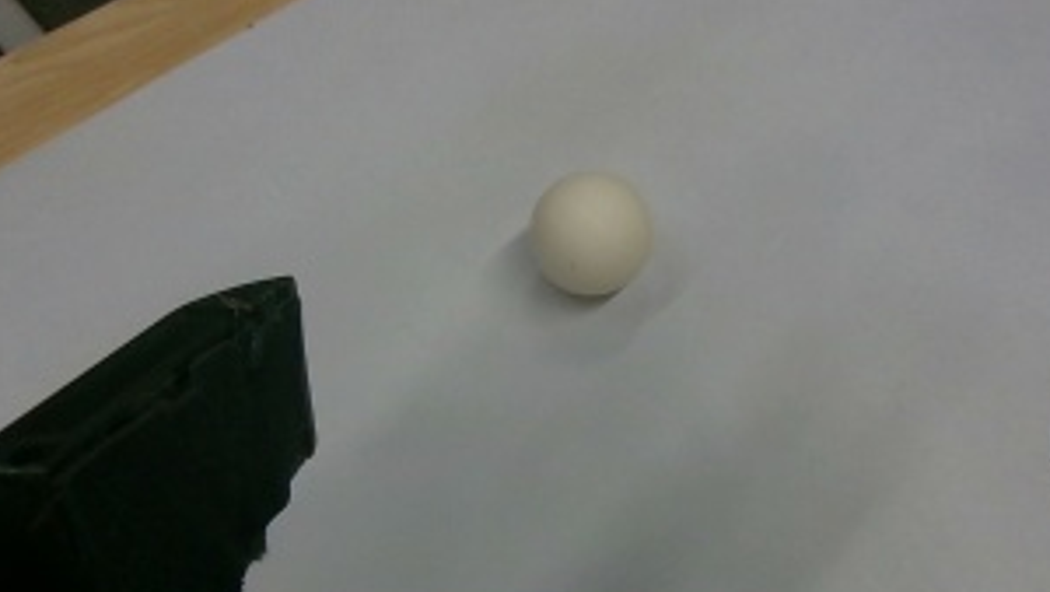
Prompt: Range to the cream-white ball near column 589, row 218?
A. 98.7 cm B. 48.0 cm C. 23.3 cm D. 202.9 cm
Response: C.

Prompt: Set the gripper width for the cream-white ball near column 589, row 218: how wide is it?
A. 3.8 cm B. 7.0 cm C. 13.0 cm D. 24.2 cm
Response: A.

